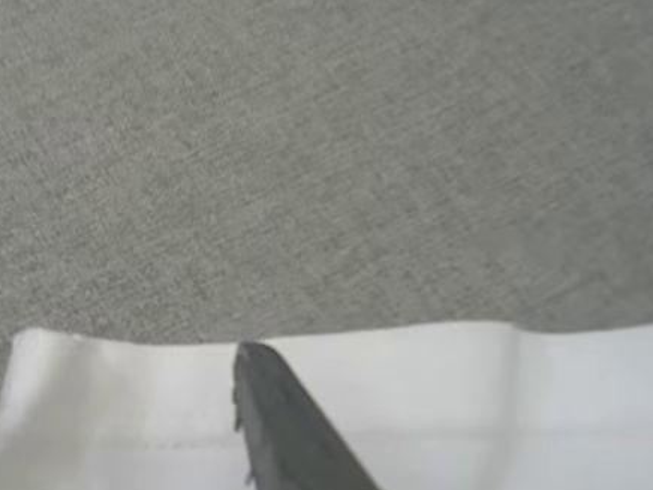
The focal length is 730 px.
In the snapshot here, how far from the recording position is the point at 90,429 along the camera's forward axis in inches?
4.43

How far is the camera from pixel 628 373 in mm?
140

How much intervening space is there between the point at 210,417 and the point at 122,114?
0.062m

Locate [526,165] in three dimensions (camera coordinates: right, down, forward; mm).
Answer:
(36, -15, 159)

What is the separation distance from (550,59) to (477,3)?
0.062ft

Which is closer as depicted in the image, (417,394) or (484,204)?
(417,394)

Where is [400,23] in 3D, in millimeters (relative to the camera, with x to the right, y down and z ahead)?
(14, -46, 168)

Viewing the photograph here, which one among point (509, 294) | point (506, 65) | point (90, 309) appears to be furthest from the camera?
point (506, 65)

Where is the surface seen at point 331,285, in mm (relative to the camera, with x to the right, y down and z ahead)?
(1, 7, 137)

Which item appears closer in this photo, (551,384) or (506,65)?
(551,384)

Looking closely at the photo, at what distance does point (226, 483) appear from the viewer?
114 mm

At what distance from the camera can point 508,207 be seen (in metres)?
0.153

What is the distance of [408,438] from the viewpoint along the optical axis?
0.406 feet

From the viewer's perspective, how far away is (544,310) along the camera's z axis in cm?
14.6

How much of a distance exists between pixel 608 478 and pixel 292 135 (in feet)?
0.257

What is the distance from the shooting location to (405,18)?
6.63 inches

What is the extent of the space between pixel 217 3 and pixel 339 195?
51 mm

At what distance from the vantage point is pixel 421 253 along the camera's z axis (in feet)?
0.473

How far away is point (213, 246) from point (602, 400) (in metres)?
0.068

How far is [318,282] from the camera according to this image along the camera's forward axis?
136 millimetres

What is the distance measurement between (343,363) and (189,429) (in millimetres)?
28

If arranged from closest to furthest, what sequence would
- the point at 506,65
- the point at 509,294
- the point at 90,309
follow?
the point at 90,309 < the point at 509,294 < the point at 506,65

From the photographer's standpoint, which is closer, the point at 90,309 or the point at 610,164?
the point at 90,309
